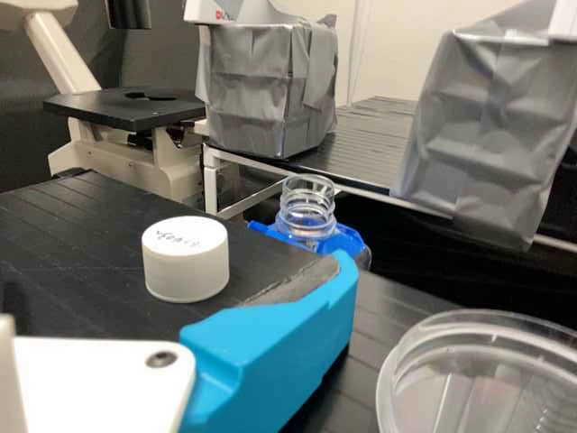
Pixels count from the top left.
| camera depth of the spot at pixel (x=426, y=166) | 11 inches. |
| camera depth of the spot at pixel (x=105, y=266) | 8 inches. |
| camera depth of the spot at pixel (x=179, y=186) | 18 inches. |
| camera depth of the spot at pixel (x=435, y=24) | 37 inches. |
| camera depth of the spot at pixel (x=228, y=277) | 8 inches. |
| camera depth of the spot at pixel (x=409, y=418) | 5 inches. |
